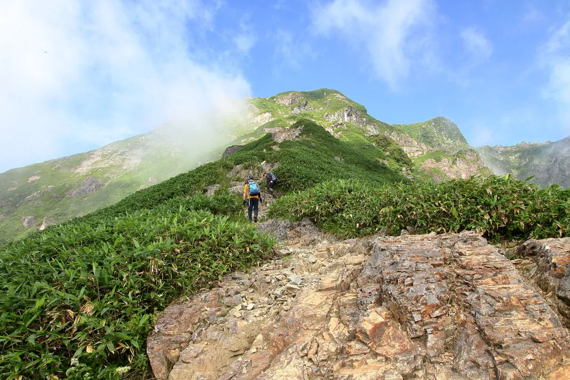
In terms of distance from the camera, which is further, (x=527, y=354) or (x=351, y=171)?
(x=351, y=171)

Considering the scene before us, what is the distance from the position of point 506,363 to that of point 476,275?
1182 millimetres

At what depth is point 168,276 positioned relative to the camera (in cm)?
448

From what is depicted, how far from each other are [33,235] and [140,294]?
43.2ft

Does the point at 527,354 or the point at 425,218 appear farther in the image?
the point at 425,218

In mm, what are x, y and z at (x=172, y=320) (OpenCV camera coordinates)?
(-1611, 1867, 3927)

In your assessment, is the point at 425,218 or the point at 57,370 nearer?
the point at 57,370

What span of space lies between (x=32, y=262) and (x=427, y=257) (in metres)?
6.76

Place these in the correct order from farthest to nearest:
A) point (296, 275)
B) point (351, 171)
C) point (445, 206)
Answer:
point (351, 171) > point (445, 206) > point (296, 275)

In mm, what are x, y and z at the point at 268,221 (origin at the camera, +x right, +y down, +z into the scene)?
(-610, 1149, 10085)

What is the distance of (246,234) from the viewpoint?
5720 millimetres

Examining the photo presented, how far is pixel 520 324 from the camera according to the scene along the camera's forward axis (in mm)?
2502

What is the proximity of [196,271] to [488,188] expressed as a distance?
19.3 feet

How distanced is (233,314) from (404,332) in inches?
89.7

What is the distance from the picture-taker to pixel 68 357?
3405mm

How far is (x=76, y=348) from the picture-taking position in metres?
3.43

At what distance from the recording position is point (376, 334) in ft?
9.18

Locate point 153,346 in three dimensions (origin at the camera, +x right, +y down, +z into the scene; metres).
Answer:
(-1.73, 2.06, 3.62)

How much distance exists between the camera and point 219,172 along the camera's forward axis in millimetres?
21420

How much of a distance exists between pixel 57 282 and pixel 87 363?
136cm

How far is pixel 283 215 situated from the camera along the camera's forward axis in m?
10.4

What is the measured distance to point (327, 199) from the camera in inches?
352

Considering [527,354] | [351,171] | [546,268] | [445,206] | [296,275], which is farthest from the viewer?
[351,171]
